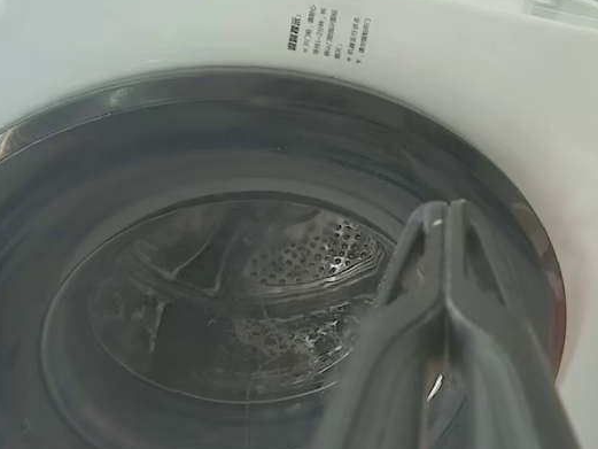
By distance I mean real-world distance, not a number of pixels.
measured distance the spot at (412,152) to the spot at (281,177):
9.3 centimeters
the spot at (118,229) vs the spot at (214,94) farther:
the spot at (118,229)
measured depth of the spot at (184,204):
43.4 centimeters
nearest to cam (the spot at (78,347)|the spot at (281,177)):
the spot at (281,177)
the spot at (581,98) depth estimate:
37.3 centimeters
the spot at (412,152) distance from lens:
38.3 centimeters
